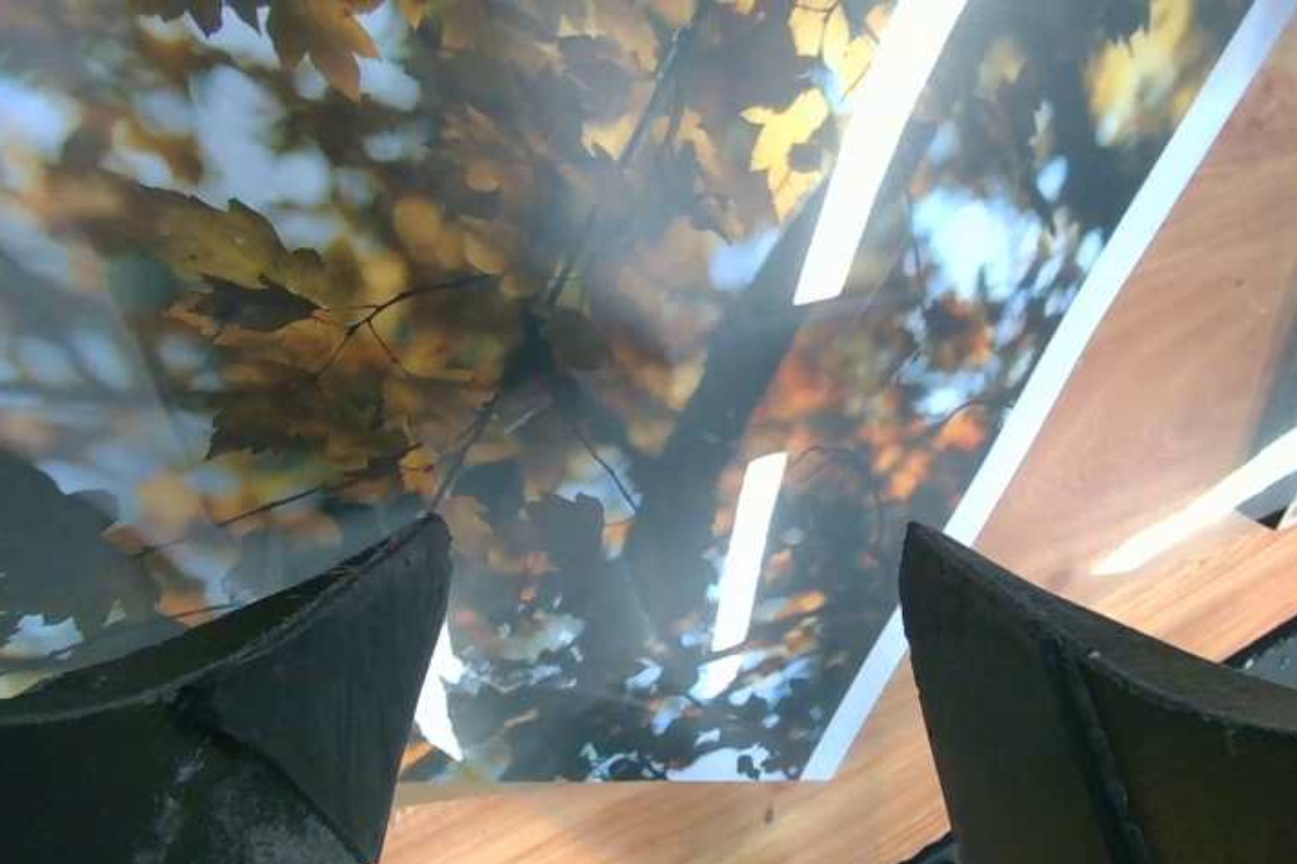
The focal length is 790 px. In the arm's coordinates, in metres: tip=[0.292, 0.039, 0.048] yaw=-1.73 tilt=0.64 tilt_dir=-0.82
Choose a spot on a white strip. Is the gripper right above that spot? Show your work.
White strip: pixel (1245, 68)
Where the gripper would land: (605, 465)
Gap right in the picture ≈ 0.191 m
Gap up in the picture ≈ 0.088 m
Picture right, in the arm's axes = (cos(yaw), sin(yaw)) = (cos(-1.73), sin(-1.73)) = (-0.159, -0.987)
Picture up, in the arm's axes = (-sin(yaw), cos(yaw)) = (0.987, -0.159)
Move = gap right × picture right + gap up × picture up = 0.191 × (-0.159, -0.987) + 0.088 × (0.987, -0.159) = (0.056, -0.203) m
New position = tip + move = (0.292, 0.039) + (0.056, -0.203) = (0.348, -0.164) m
Distance to move = √(0.056² + (-0.203)²) = 0.211 m
Lined up (within 0.02 m)? 0.211 ≥ 0.02, so no
